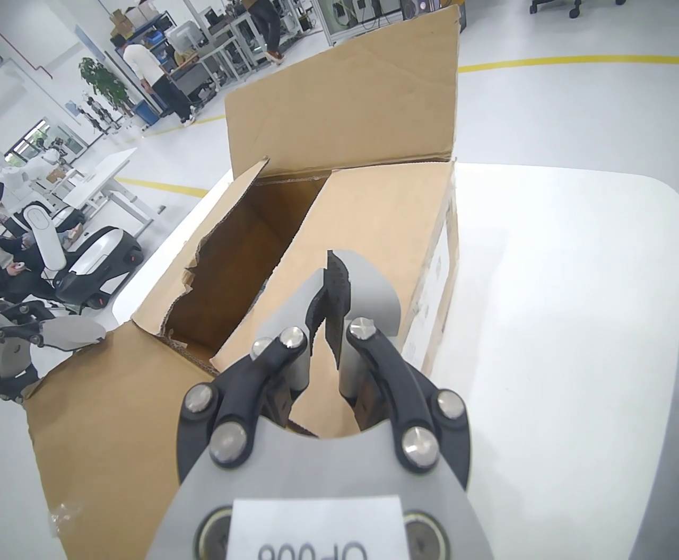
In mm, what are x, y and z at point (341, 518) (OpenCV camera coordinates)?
(3, 47, 46)

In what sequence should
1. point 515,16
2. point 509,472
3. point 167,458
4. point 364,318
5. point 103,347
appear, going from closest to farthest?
point 364,318 → point 167,458 → point 509,472 → point 103,347 → point 515,16

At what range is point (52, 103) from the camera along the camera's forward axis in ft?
14.189

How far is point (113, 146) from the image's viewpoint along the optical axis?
4.563m

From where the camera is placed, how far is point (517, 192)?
0.342m

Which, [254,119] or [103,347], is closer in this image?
[103,347]

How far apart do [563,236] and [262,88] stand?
0.410m

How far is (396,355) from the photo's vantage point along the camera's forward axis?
0.257ft

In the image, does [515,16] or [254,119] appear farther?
[515,16]

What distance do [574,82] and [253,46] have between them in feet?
14.671

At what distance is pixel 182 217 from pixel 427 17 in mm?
2492

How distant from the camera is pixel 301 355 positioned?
0.270ft

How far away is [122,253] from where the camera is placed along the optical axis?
1962mm

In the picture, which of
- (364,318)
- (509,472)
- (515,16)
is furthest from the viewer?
(515,16)

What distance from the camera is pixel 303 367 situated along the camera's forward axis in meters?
0.086

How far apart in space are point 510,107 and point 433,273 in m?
1.735

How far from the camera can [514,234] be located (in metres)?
0.313

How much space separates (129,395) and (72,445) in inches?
1.78

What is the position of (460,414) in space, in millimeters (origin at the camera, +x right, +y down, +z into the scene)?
(35, 37, 64)

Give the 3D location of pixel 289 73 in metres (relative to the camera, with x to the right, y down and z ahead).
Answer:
(-0.042, -0.226, 0.280)

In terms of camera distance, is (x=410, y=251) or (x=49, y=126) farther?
(x=49, y=126)

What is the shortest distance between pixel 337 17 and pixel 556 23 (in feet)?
7.493

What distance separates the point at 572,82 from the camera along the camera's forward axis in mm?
1224
